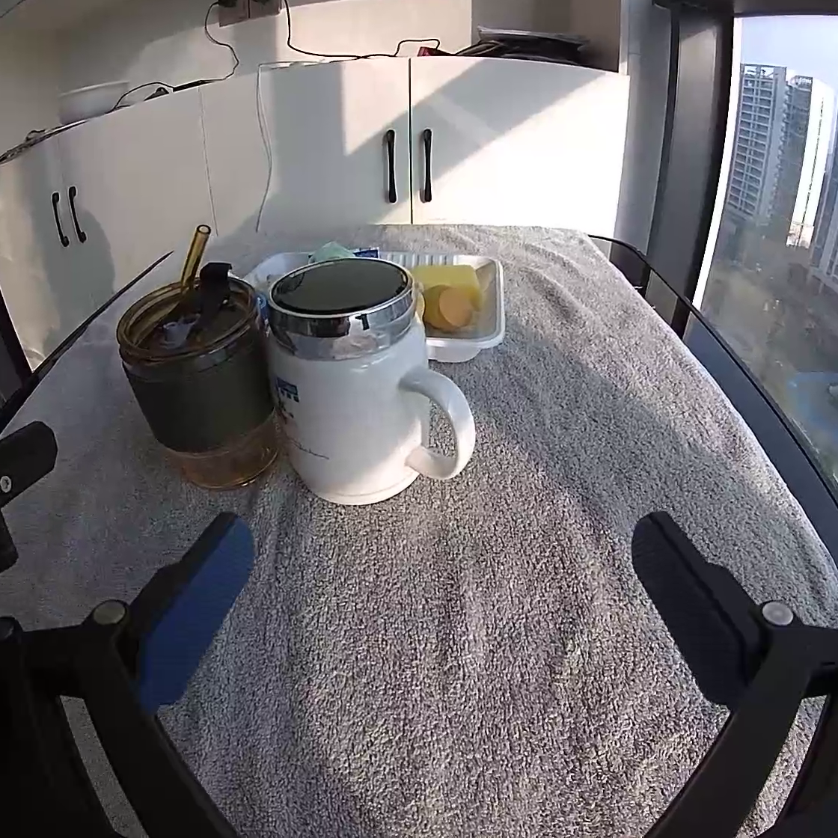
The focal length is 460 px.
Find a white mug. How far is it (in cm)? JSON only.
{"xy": [357, 402], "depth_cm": 21.7}
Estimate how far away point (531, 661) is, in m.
0.181
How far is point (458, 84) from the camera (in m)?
0.647
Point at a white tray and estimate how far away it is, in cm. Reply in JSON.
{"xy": [491, 322], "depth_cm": 38.1}
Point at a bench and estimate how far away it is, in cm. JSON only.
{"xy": [591, 464], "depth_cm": 28.4}
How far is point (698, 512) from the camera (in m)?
0.246
